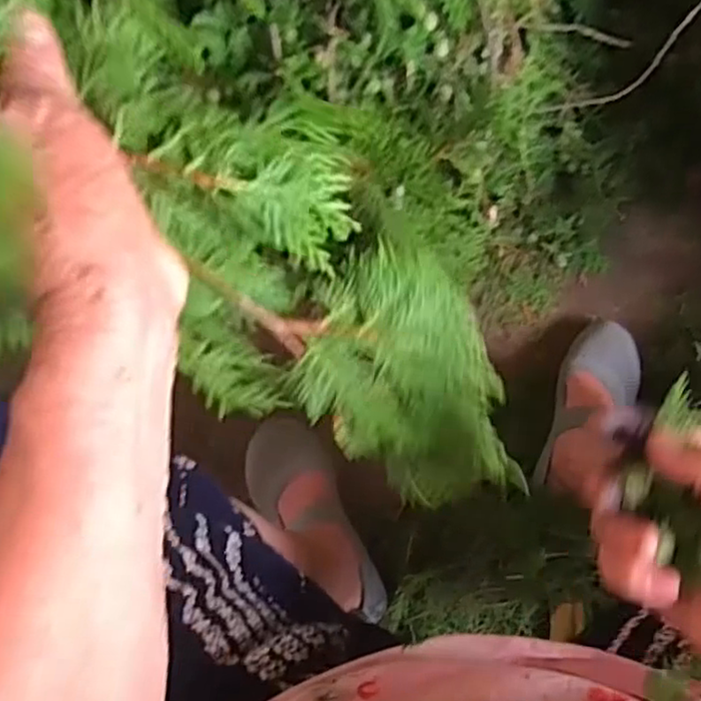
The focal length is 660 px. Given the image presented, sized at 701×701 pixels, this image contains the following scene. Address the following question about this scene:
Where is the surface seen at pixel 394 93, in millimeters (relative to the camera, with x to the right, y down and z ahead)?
(55, -232, 726)

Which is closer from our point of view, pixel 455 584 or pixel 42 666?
pixel 42 666

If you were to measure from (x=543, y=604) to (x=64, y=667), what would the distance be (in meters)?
0.457

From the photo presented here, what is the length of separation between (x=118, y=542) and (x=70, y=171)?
129 mm

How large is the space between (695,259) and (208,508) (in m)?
0.558

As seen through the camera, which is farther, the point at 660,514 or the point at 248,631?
the point at 248,631

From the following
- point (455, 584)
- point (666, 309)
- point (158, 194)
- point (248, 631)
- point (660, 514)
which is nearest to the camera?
point (660, 514)

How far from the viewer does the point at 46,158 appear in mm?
283

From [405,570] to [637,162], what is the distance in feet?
1.647

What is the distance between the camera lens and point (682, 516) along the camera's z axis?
0.248 m

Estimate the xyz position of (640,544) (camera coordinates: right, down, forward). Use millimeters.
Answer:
(116, 77, 240)

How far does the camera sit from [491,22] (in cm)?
68.2

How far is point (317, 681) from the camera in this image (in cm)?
35.2

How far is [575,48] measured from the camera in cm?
71.0

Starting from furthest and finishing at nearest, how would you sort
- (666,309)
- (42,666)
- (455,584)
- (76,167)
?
(666,309) → (455,584) → (76,167) → (42,666)

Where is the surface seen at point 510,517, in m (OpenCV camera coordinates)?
(0.152, 0.160, 0.603)

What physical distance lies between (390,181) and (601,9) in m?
0.284

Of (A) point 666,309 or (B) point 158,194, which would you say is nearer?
(B) point 158,194

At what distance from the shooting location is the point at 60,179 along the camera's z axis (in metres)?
0.280

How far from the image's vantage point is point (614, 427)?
0.273m

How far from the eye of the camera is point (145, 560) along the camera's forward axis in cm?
25.8

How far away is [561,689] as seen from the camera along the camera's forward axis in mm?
317

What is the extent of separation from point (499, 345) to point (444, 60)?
265mm
